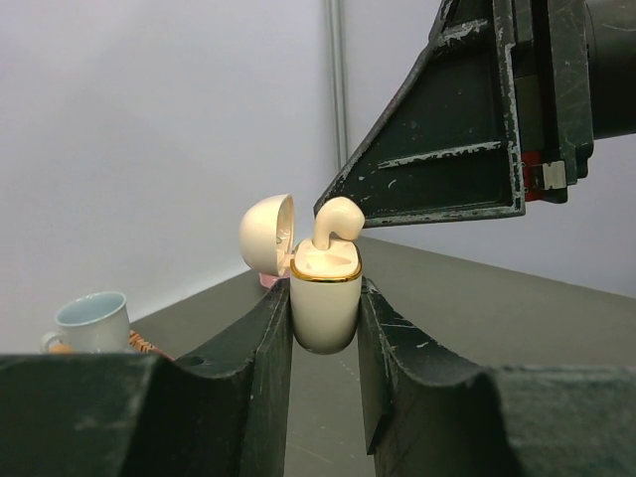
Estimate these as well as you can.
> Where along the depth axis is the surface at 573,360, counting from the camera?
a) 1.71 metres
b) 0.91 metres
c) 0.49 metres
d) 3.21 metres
c)
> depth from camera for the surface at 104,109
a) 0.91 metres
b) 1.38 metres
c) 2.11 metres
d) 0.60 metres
d)
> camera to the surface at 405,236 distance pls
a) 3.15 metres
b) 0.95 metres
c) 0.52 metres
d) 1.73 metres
b)
